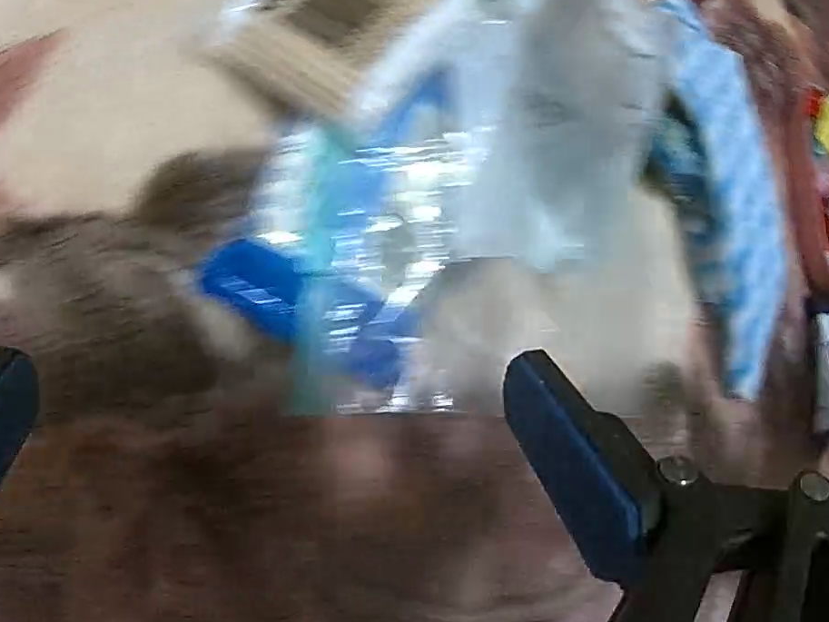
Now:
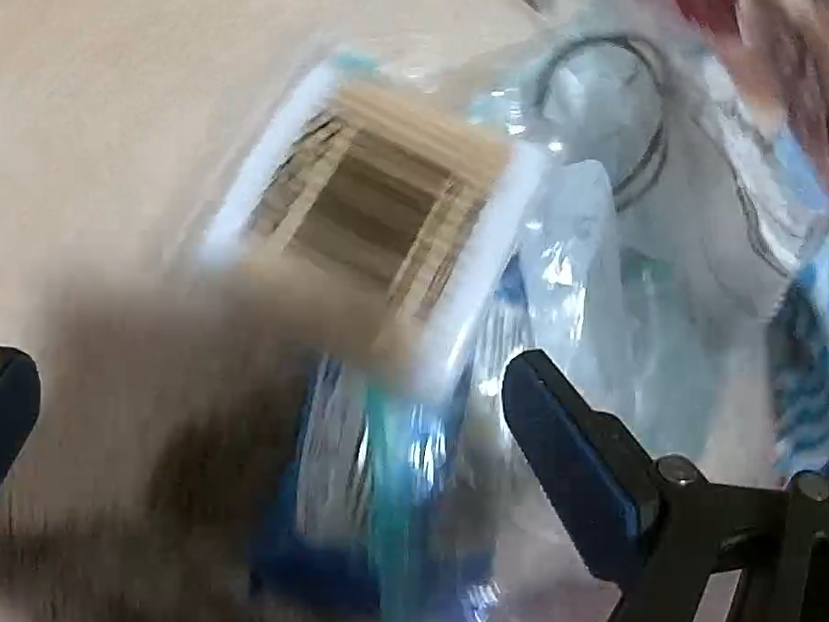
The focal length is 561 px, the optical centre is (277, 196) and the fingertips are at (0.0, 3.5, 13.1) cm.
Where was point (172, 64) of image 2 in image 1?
out of view
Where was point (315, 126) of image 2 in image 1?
out of view
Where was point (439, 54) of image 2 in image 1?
out of view
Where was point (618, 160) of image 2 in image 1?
[535, 21]
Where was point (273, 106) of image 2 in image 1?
out of view
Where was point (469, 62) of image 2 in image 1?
out of view
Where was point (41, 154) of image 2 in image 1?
out of view
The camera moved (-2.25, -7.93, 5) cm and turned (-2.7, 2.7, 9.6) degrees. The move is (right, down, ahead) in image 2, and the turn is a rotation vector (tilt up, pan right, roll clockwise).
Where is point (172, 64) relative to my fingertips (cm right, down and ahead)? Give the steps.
In image 1: out of view, so can't triangulate
Estimated depth ≈ 16.5 cm
Right of the camera ≈ -3.2 cm
Down from the camera ≈ -4.0 cm
From the fingertips = (right, down, depth) − fingertips = (-3.2, -4.0, 16.5) − (0.0, 3.5, 13.1) = (-3.2, -7.5, 3.4) cm
Between the fingers? no
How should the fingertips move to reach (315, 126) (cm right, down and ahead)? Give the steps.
In image 1: out of view, so can't triangulate
Estimated depth ≈ 14.4 cm
Right of the camera = (x − centre x) × depth / focal length = (315 − 277) × 14.4 / 561 = 1.0 cm
Down from the camera = (y − centre y) × depth / focal length = (126 − 196) × 14.4 / 561 = -1.8 cm
From the fingertips = (right, down, depth) − fingertips = (1.0, -1.8, 14.4) − (0.0, 3.5, 13.1) = (1.0, -5.3, 1.3) cm
Between the fingers? no
